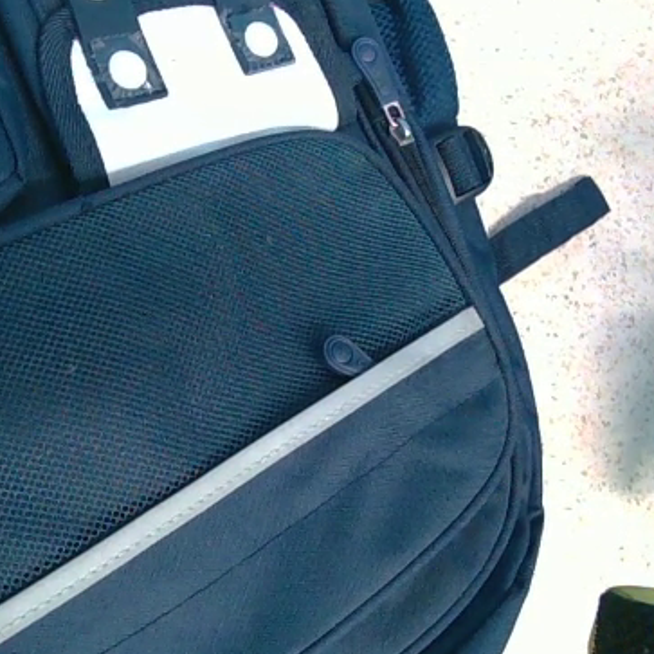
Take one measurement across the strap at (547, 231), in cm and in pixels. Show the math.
Physical size ≈ 2.6 cm
Edge pixels: (532, 209), (558, 248)
Size in pixels = √((558 - 532)² + (248 - 209)²) = 47 px
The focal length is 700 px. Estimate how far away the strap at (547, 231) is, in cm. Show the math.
Depth = focal length · physical size / size in pixels = 700 · 2.6 / 47 = 38.7 cm
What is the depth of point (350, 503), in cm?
23.6
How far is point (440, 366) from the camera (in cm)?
25.9
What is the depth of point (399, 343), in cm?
25.9
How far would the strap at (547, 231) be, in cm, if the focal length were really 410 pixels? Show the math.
Depth = focal length · physical size / size in pixels = 410 · 2.6 / 47 = 22.7 cm
